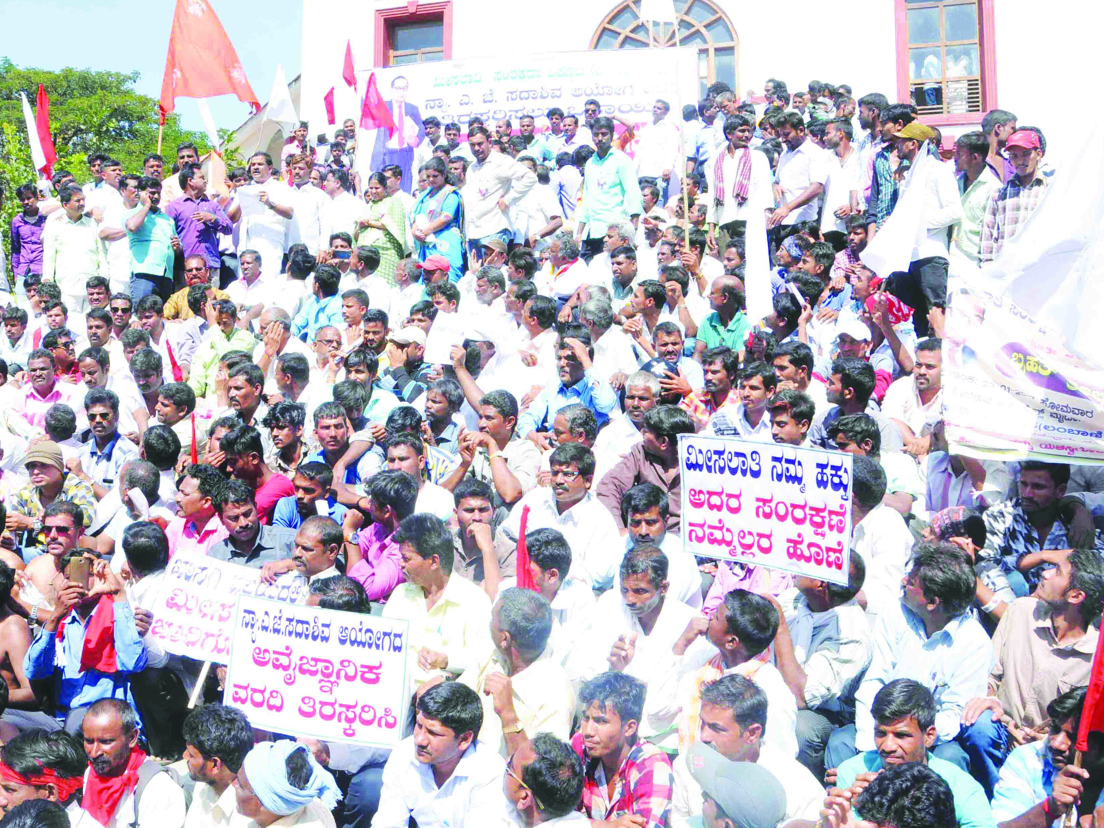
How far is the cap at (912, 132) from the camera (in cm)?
675.0
